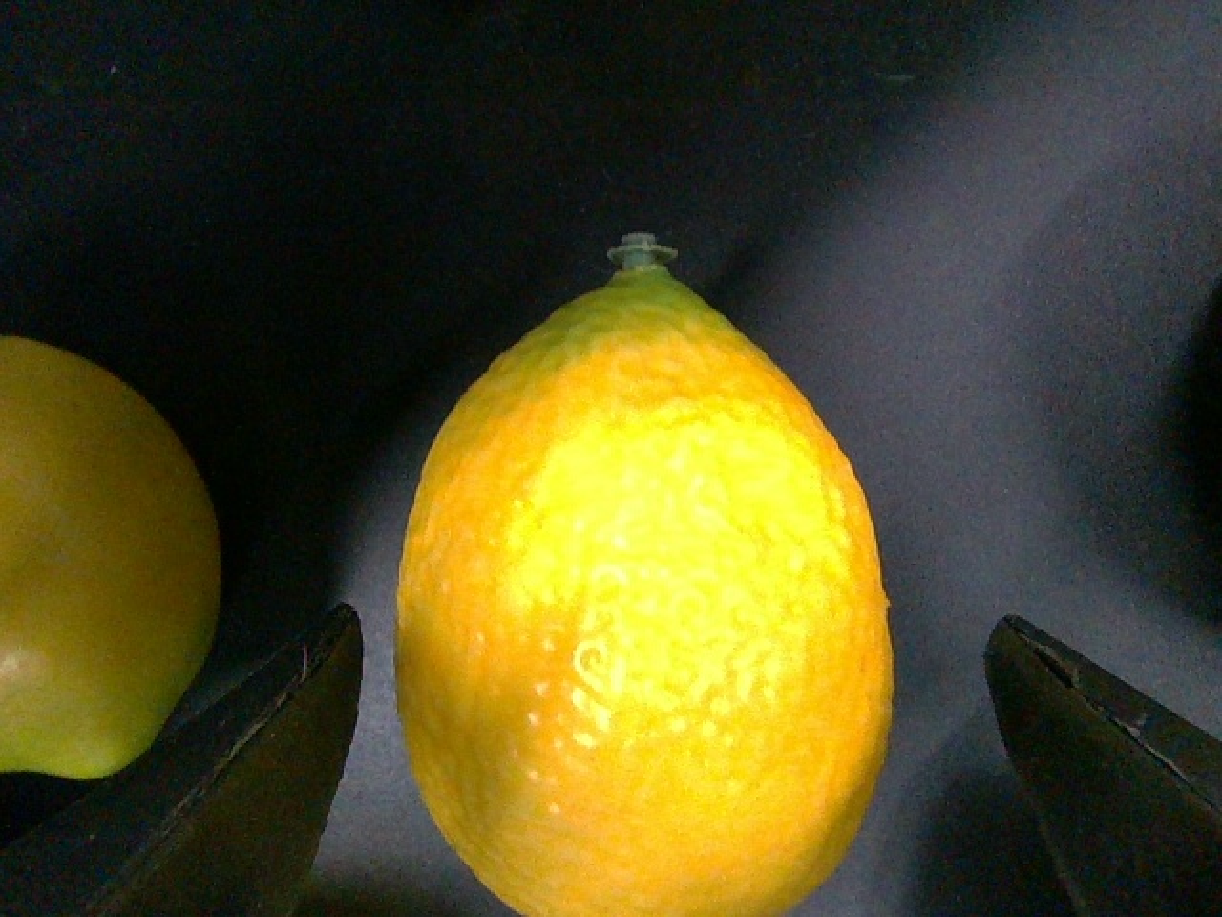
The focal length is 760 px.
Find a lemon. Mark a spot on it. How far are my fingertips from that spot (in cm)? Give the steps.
Where the fingertips would meet: pixel (671, 638), depth ≈ 10.0 cm
Lemon: pixel (652, 575), depth ≈ 7.1 cm
Ahead = object depth − fingertip depth = 7.1 − 10.0 = -2.9 cm
Right of the fingertips ≈ -0.4 cm
Down from the fingertips ≈ -1.2 cm
Distance = √(ahead² + right² + down²) = √((-2.9)² + (-0.4)² + (-1.2)²) = 3.2 cm
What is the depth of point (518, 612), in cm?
7.4
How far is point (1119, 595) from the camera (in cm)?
12.9
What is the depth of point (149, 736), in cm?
11.9
